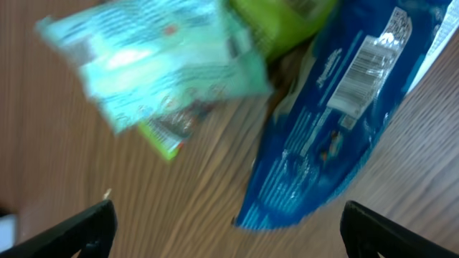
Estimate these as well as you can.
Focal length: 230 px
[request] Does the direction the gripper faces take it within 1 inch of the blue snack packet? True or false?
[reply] False.
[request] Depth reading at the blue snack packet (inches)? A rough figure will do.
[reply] 5 inches.
